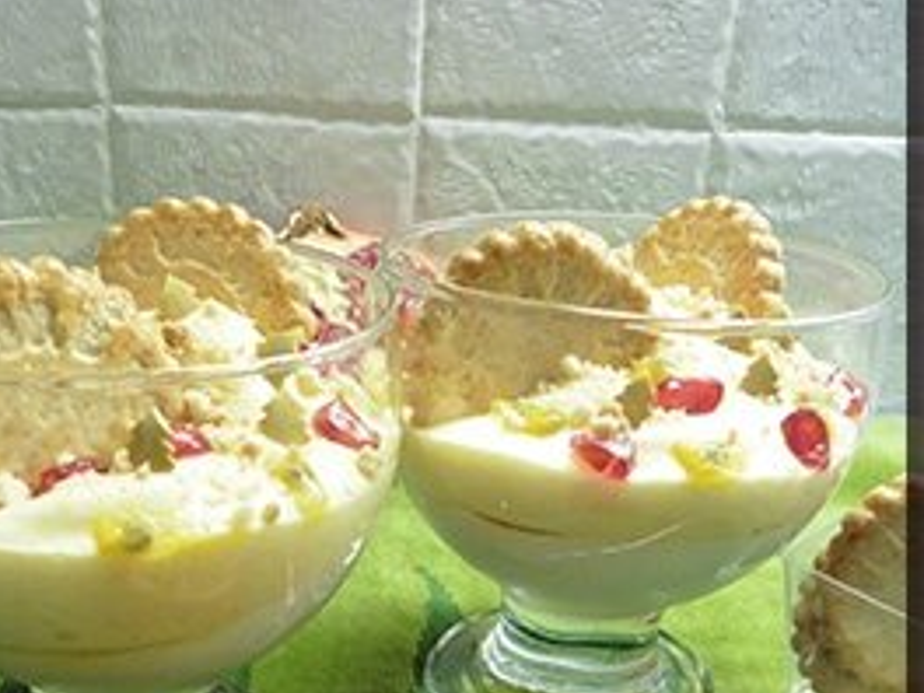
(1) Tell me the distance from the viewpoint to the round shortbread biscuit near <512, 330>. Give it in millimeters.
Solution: 454 millimeters
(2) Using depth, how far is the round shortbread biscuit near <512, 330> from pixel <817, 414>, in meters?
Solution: 0.055 meters
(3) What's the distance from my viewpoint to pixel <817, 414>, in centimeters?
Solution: 46.2 centimeters
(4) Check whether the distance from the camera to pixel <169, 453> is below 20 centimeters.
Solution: nope
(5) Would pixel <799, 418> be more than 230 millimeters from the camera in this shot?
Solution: yep
